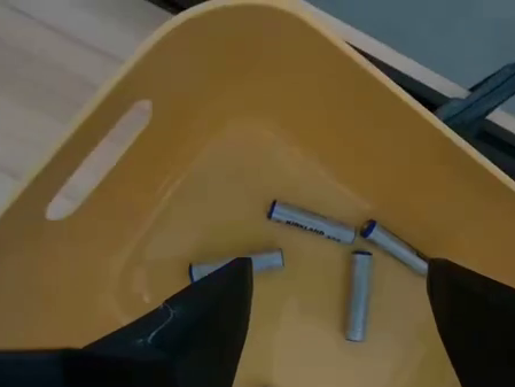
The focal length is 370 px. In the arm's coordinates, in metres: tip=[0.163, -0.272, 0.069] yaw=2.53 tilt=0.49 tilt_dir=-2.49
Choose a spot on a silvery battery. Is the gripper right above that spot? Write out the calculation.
Silvery battery: pixel (285, 213)
Spot straight below the gripper: (298, 262)
Offset right in the picture ≈ -0.007 m
Offset up in the picture ≈ 0.024 m
Picture right, in the arm's axes = (cos(yaw), sin(yaw)) = (cos(2.53), sin(2.53)) = (-0.819, 0.574)
Picture up, in the arm's axes = (-sin(yaw), cos(yaw)) = (-0.574, -0.819)
Move = offset right × picture right + offset up × picture up = -0.007 × (-0.819, 0.574) + 0.024 × (-0.574, -0.819) = (-0.008, -0.024) m
New position = tip + move = (0.163, -0.272) + (-0.008, -0.024) = (0.155, -0.296) m
Distance to move = √((-0.008)² + (-0.024)²) = 0.025 m
Lined up (within 0.02 m)? 0.025 ≥ 0.02, so no
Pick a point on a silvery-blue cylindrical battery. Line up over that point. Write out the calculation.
Silvery-blue cylindrical battery: pixel (359, 302)
Spot straight below the gripper: (298, 262)
Offset right in the picture ≈ 0.031 m
Offset up in the picture ≈ -0.020 m
Picture right, in the arm's axes = (cos(yaw), sin(yaw)) = (cos(2.53), sin(2.53)) = (-0.819, 0.574)
Picture up, in the arm's axes = (-sin(yaw), cos(yaw)) = (-0.574, -0.819)
Move = offset right × picture right + offset up × picture up = 0.031 × (-0.819, 0.574) + (-0.020) × (-0.574, -0.819) = (-0.014, 0.034) m
New position = tip + move = (0.163, -0.272) + (-0.014, 0.034) = (0.149, -0.238) m
Distance to move = √((-0.014)² + 0.034²) = 0.037 m
Lined up already (within 0.02 m)? 0.037 ≥ 0.02, so no
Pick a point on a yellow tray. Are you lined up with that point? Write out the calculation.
Yellow tray: pixel (282, 124)
Spot straight below the gripper: (298, 262)
Offset right in the picture ≈ -0.009 m
Offset up in the picture ≈ 0.067 m
Picture right, in the arm's axes = (cos(yaw), sin(yaw)) = (cos(2.53), sin(2.53)) = (-0.819, 0.574)
Picture up, in the arm's axes = (-sin(yaw), cos(yaw)) = (-0.574, -0.819)
Move = offset right × picture right + offset up × picture up = -0.009 × (-0.819, 0.574) + 0.067 × (-0.574, -0.819) = (-0.031, -0.060) m
New position = tip + move = (0.163, -0.272) + (-0.031, -0.060) = (0.132, -0.332) m
Distance to move = √((-0.031)² + (-0.060)²) = 0.068 m
Lined up (within 0.02 m)? 0.068 ≥ 0.02, so no
